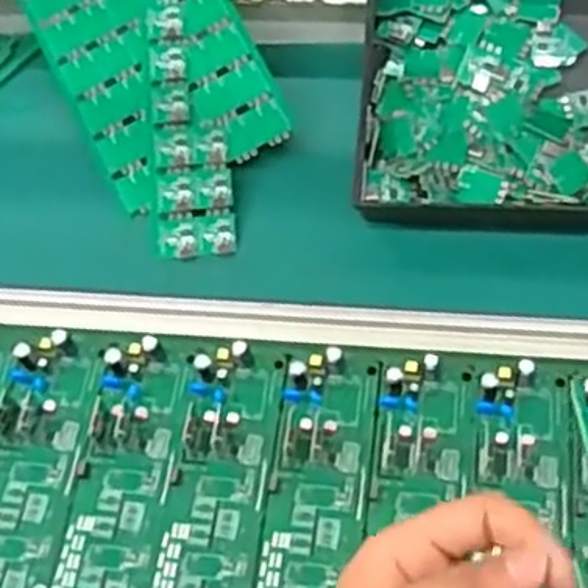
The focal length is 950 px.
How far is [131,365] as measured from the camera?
1.699 feet

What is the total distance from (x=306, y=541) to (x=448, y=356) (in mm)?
121

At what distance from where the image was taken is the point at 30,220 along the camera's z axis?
58.0 centimetres

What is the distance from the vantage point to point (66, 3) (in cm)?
60.4

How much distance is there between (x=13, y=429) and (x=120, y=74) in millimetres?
224

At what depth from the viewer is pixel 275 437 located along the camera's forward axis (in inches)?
19.27

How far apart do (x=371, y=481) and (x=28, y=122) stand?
0.318 metres

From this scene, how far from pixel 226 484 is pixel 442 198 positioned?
189mm

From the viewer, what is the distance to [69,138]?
592 millimetres

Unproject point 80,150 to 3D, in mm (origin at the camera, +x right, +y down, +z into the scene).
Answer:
(-130, -88, 586)

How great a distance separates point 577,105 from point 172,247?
244mm

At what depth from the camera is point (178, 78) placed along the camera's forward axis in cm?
57.5

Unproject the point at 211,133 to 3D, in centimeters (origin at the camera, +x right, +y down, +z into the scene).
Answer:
(-4.9, -9.5, 56.3)

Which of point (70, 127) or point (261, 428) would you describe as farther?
point (70, 127)

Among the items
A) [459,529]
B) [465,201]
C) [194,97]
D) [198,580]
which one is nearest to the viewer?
[459,529]

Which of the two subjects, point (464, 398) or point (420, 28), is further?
point (420, 28)

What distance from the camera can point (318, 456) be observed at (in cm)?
48.1

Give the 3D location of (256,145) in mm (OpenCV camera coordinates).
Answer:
(-22, -88, 559)

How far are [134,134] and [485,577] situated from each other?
1.181 ft

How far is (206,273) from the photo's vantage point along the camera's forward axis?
539mm

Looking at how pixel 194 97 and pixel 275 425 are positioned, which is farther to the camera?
pixel 194 97

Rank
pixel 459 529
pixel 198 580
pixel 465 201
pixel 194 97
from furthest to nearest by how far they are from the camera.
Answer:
pixel 194 97
pixel 465 201
pixel 198 580
pixel 459 529

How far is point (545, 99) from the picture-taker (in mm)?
530
